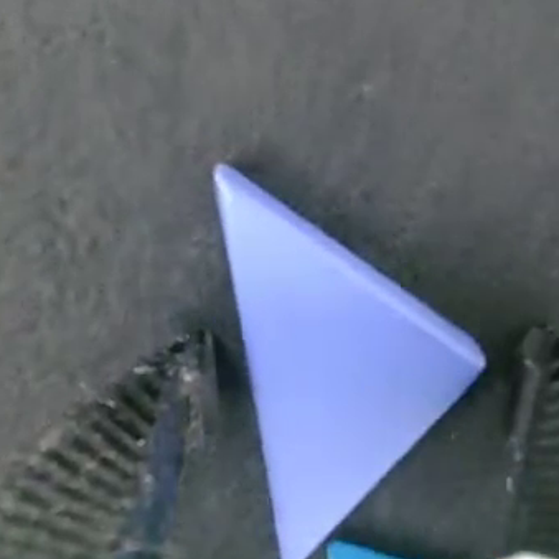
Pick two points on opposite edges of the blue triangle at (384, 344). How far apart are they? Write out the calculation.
Real size ≈ 3.2 cm
Endpoints: (249, 369), (460, 331)
Size in pixels = √((460 - 249)² + (369 - 331)²) = 214 px
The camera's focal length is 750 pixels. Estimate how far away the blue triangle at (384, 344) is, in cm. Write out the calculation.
Distance = focal length × real size / size in pixels = 750 × 3.2 / 214 = 11.2 cm
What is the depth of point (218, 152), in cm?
10.8
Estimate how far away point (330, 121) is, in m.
0.106
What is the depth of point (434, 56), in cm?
10.3
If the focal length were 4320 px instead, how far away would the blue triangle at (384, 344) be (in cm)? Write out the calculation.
Distance = focal length × real size / size in pixels = 4320 × 3.2 / 214 = 64.6 cm
